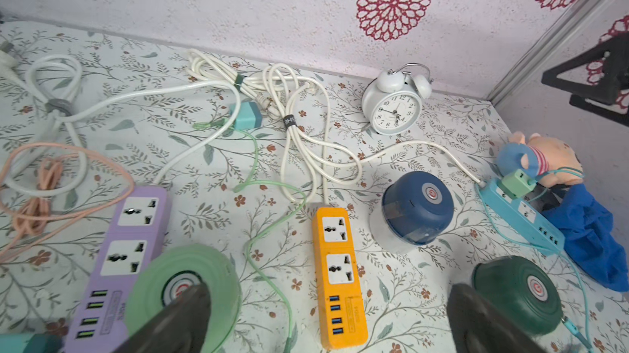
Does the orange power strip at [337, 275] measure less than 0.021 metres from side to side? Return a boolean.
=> false
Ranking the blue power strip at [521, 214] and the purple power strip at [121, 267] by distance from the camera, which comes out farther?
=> the blue power strip
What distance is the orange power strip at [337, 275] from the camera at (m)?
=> 0.320 metres
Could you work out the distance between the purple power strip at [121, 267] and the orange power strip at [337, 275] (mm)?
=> 230 millimetres
